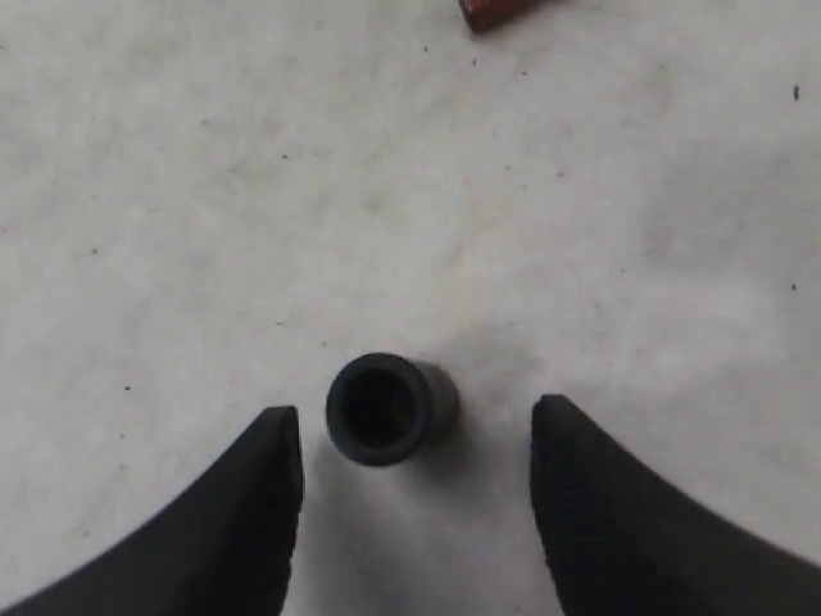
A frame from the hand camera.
**Distance from the sleeve seen at (382, 408) to the bench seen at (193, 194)? Tell me briefly.**
They're about 7.1 cm apart.

**In the real world, how wide is the sleeve? Tell me briefly.**
Close to 1.9 cm.

**depth from camera for the bench
Tell me briefly.**
Depth: 15.3 cm.

